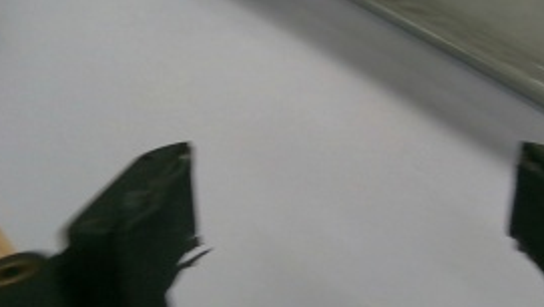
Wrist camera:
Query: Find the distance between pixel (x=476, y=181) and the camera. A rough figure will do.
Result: 213 millimeters
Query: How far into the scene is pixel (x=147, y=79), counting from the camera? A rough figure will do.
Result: 277 millimeters
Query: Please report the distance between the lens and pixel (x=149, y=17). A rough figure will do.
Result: 302 millimeters
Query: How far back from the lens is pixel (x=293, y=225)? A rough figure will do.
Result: 220 millimeters
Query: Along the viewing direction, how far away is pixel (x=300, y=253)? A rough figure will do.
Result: 212 millimeters
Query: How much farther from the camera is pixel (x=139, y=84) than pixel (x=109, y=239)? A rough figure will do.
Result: 209 millimeters
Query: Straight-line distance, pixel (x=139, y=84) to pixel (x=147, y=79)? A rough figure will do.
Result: 6 millimeters
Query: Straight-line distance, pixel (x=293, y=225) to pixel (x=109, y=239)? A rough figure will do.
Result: 158 millimeters
